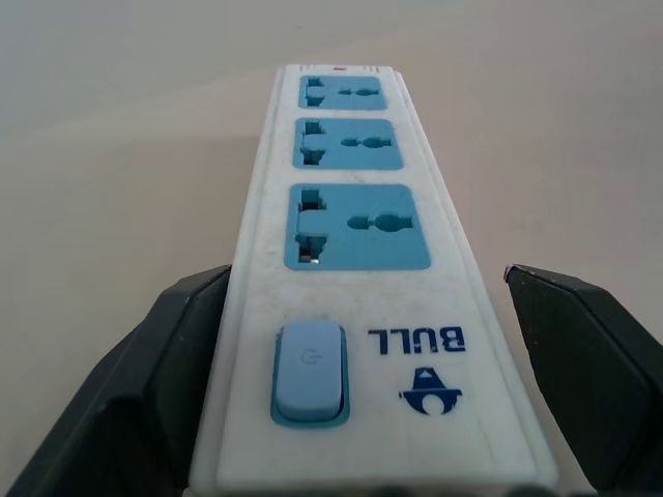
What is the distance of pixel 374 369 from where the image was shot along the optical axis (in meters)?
0.070

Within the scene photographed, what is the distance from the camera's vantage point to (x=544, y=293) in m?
0.084

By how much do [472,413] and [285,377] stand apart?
31 mm

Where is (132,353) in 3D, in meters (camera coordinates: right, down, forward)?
(-0.032, 0.017, 0.064)

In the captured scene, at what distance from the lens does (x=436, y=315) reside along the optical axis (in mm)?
78

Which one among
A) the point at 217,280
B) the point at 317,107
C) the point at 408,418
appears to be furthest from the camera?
the point at 317,107

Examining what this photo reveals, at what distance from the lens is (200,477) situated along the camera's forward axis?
0.058 meters

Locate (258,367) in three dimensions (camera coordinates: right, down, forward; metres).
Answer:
(-0.012, 0.020, 0.070)

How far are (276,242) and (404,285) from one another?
3.0 cm

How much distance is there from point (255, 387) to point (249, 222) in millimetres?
44

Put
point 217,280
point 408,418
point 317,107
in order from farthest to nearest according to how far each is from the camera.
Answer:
1. point 317,107
2. point 217,280
3. point 408,418

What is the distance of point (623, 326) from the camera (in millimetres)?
67

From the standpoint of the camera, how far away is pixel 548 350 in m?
0.082

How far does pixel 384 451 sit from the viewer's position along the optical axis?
0.061 metres

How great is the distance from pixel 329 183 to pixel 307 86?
0.208 feet

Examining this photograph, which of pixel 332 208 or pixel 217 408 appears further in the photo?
pixel 332 208

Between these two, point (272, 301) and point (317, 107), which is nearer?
point (272, 301)

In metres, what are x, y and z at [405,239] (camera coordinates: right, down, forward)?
(0.017, -0.002, 0.093)

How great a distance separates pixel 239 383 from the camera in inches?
2.67

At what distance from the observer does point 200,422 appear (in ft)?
0.216

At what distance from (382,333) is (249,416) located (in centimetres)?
2.7

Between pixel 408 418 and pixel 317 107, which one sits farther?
pixel 317 107
